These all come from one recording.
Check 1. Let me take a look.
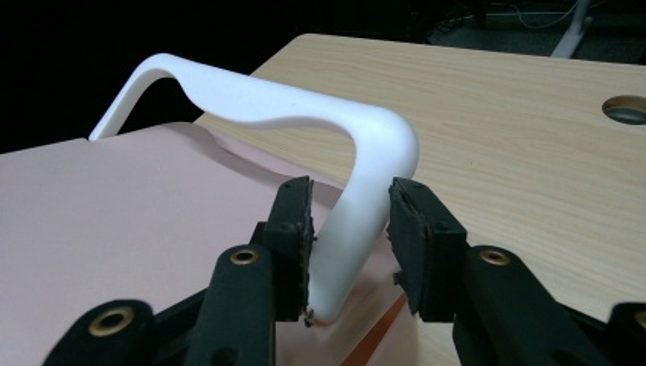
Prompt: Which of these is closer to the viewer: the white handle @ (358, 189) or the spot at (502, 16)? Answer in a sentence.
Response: Weighing the white handle @ (358, 189) against the spot at (502, 16) for camera distance, the nearer is the white handle @ (358, 189).

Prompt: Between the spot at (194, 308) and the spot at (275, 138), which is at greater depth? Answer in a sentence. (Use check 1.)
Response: Of the two, the spot at (194, 308) and the spot at (275, 138), the farther is the spot at (275, 138).

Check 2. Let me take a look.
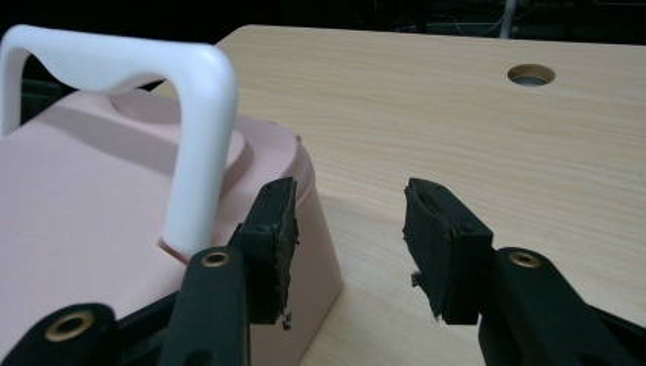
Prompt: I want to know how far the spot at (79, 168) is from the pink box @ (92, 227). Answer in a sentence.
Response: The distance from the spot at (79, 168) to the pink box @ (92, 227) is 4.9 centimeters.

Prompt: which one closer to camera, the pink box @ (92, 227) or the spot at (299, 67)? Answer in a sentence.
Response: The nearer to the camera, of the pink box @ (92, 227) and the spot at (299, 67), is the pink box @ (92, 227).

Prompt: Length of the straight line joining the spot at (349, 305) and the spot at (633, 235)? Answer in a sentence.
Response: The distance from the spot at (349, 305) to the spot at (633, 235) is 21.7 centimeters.

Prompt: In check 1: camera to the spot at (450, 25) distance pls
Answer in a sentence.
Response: The spot at (450, 25) lies at roughly 176.8 centimeters from the camera.

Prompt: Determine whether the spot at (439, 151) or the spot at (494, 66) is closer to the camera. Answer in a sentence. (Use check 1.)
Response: Looking at the spot at (439, 151) and the spot at (494, 66), the camera sits closer to the spot at (439, 151).

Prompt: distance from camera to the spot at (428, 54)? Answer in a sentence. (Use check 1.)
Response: The photo places the spot at (428, 54) at a depth of 51.3 centimeters.

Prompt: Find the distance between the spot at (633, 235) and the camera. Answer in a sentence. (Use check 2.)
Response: The camera is separated from the spot at (633, 235) by 24.4 centimeters.

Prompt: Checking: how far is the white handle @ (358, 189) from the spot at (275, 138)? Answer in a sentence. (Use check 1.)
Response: Measured in 3D, the distance from the white handle @ (358, 189) to the spot at (275, 138) is 38.1 centimeters.

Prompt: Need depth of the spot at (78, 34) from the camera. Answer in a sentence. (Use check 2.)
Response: The distance between the camera and the spot at (78, 34) comes out to 17.1 centimeters.

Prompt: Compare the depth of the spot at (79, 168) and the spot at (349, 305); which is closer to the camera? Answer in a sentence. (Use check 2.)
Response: Of the spot at (79, 168) and the spot at (349, 305), the lower depth value goes to the spot at (79, 168).

